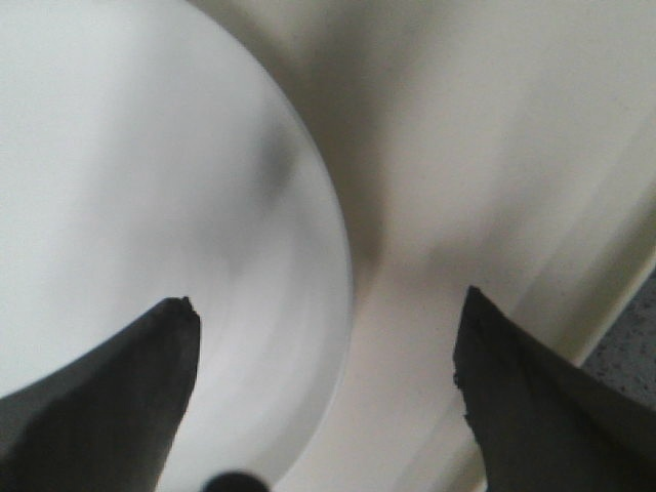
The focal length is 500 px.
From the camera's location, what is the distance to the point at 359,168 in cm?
15.0

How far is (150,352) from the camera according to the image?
3.78 inches

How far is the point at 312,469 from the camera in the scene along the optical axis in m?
0.17

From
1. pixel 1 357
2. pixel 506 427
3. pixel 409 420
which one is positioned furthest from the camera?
pixel 1 357

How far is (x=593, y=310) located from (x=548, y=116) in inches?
2.17

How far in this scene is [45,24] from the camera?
15.3 centimetres

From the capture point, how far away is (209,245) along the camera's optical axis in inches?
6.27

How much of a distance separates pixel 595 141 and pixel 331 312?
88 mm

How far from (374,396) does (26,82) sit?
0.15 meters

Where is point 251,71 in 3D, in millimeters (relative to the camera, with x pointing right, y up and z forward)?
(-21, 41, 137)

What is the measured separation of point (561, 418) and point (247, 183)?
105mm

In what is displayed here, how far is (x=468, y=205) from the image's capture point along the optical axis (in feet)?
0.48

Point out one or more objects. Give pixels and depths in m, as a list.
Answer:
- plate (132,185): 0.161 m
- bare tray (492,154): 0.143 m

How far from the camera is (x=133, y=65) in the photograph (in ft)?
0.50

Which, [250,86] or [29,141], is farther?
[29,141]

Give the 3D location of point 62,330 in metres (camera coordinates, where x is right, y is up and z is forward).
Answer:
(-0.092, -0.037, 0.175)

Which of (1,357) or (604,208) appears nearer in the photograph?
(604,208)

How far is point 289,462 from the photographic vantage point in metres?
0.16
